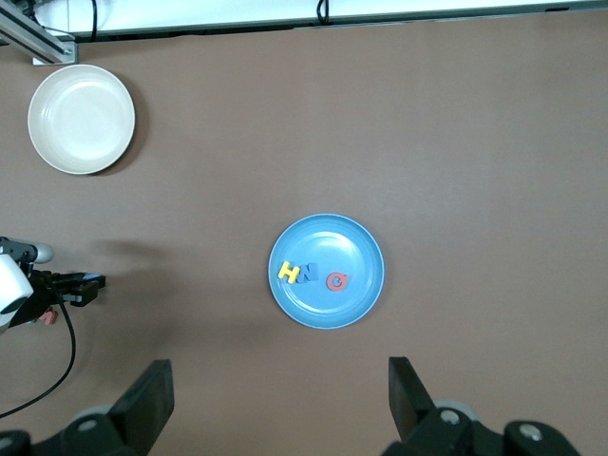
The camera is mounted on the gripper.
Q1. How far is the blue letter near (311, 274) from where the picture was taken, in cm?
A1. 64.8 cm

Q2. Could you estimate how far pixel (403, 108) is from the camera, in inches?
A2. 25.6 in

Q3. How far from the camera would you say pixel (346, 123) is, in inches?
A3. 25.8 in

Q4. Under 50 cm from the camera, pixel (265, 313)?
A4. No

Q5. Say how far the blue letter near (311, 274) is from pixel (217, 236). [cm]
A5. 18.3 cm

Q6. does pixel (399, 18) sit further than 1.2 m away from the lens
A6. No

